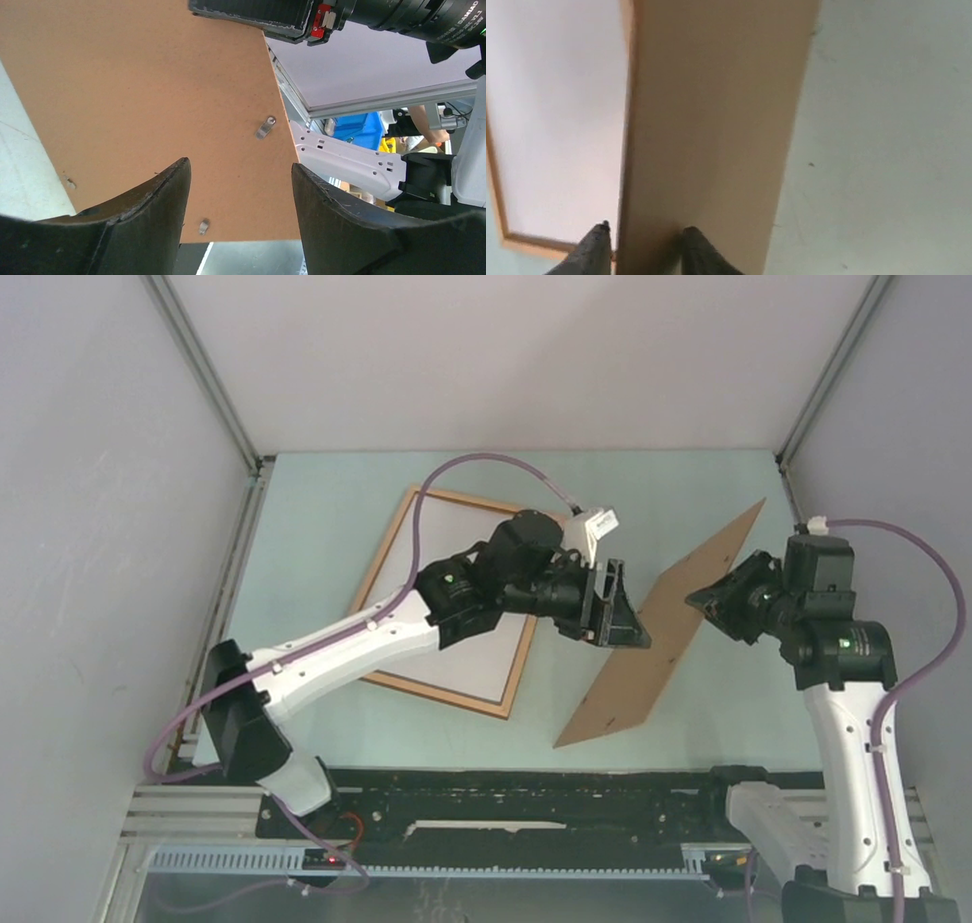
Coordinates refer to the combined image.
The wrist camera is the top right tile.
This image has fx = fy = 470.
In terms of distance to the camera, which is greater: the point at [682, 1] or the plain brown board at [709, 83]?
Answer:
the plain brown board at [709, 83]
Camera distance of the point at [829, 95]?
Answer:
~37.4 cm
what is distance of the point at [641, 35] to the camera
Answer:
~10.9 cm
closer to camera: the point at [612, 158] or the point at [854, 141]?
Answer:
the point at [854, 141]
